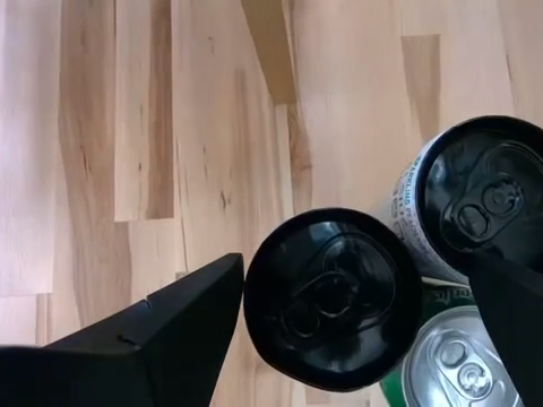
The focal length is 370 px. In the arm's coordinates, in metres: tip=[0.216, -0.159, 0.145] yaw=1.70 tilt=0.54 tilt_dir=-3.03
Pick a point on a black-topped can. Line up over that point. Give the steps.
Black-topped can: at (333, 294)
Spot straight below the gripper: (359, 270)
Gap right in the picture ≈ -0.008 m
Gap up in the picture ≈ -0.007 m
Picture right, in the arm's axes = (cos(yaw), sin(yaw)) = (cos(1.70), sin(1.70)) = (-0.129, 0.992)
Picture up, in the arm's axes = (-sin(yaw), cos(yaw)) = (-0.992, -0.129)
Move = gap right × picture right + gap up × picture up = -0.008 × (-0.129, 0.992) + (-0.007) × (-0.992, -0.129) = (0.008, -0.007) m
Goal = tip + move = (0.216, -0.159) + (0.008, -0.007) = (0.224, -0.166) m
Distance to move = √(0.008² + (-0.007)²) = 0.011 m
Lined up to begin with (within 0.02 m)? 0.011 < 0.02, so yes
